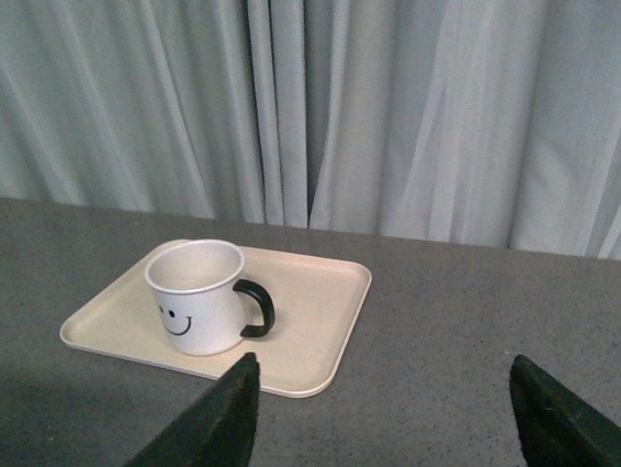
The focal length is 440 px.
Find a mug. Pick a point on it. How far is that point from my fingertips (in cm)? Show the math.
Where the fingertips would meet: at (383, 367), depth ≈ 10.0 cm
Mug: at (201, 297), depth ≈ 39.0 cm
Ahead = object depth - fingertip depth = 39.0 - 10.0 = 29.0 cm
Right of the fingertips ≈ -14.0 cm
Down from the fingertips ≈ 0.3 cm
Distance = sqrt(ahead^2 + right^2 + down^2) = sqrt(29.0^2 + (-14.0)^2 + 0.3^2) = 32.2 cm
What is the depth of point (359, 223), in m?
0.669
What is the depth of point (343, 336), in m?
0.463
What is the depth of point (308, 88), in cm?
56.9
